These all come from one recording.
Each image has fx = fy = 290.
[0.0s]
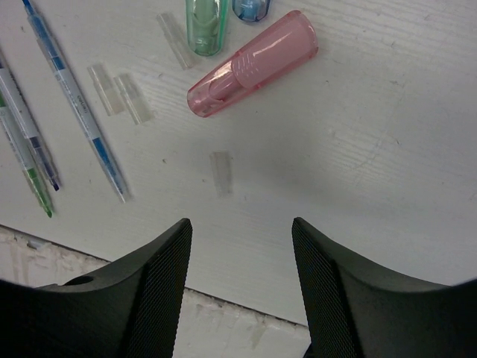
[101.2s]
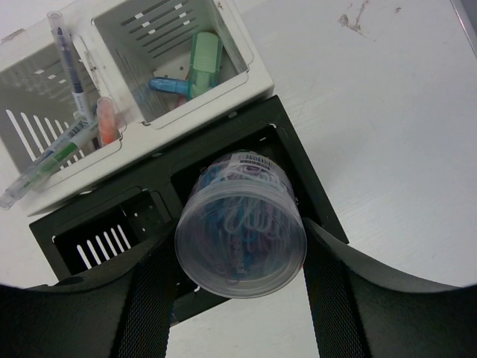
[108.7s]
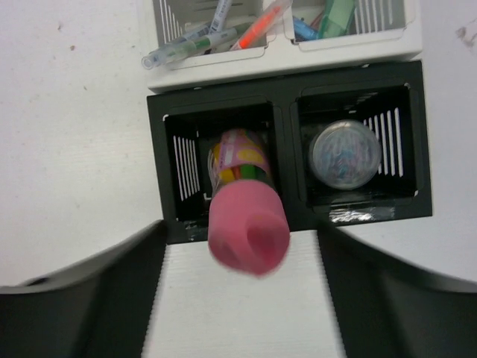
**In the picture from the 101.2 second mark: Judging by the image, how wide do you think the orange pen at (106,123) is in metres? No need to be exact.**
About 0.01 meters, judging by the image.

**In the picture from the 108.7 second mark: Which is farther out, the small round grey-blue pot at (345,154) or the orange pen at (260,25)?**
The small round grey-blue pot is deeper.

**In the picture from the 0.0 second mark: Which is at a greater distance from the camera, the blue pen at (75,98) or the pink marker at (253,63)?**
Looks like the blue pen.

